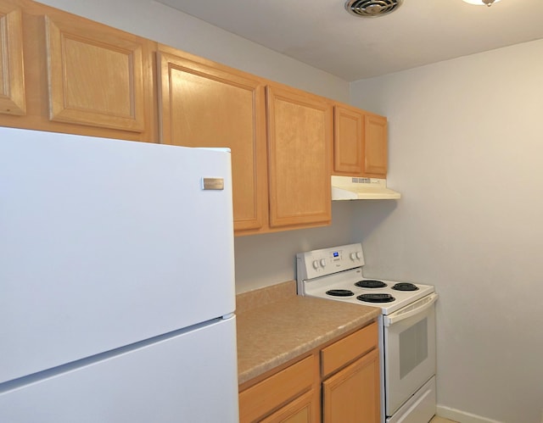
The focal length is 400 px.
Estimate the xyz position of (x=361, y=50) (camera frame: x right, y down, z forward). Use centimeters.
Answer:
(55, -98, 245)

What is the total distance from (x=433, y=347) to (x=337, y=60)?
2026mm

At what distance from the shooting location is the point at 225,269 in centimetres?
109

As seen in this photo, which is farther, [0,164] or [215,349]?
[215,349]

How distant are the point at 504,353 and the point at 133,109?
2568mm

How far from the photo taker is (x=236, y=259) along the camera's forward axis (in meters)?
2.25

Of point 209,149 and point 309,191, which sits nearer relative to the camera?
point 209,149

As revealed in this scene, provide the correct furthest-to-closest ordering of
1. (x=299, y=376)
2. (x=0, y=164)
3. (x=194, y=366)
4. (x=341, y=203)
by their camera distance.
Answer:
1. (x=341, y=203)
2. (x=299, y=376)
3. (x=194, y=366)
4. (x=0, y=164)

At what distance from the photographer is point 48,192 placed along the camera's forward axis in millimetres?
745

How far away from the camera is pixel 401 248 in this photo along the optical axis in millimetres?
2902

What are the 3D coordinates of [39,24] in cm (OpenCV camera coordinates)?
(-66, -53, 114)

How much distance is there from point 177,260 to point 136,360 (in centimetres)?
24

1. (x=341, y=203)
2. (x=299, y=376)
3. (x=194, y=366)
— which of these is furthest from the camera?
(x=341, y=203)

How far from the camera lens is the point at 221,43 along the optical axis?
7.05 ft

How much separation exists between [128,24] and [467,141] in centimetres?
212

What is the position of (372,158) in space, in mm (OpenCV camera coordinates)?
(692, -359, 2744)

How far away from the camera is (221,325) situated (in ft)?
3.49

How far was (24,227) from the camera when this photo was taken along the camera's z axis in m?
0.71

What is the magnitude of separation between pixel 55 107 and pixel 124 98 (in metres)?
0.23

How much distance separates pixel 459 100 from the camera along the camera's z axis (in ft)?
8.63

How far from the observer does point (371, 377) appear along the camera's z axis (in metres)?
2.15

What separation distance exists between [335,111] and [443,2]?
756mm
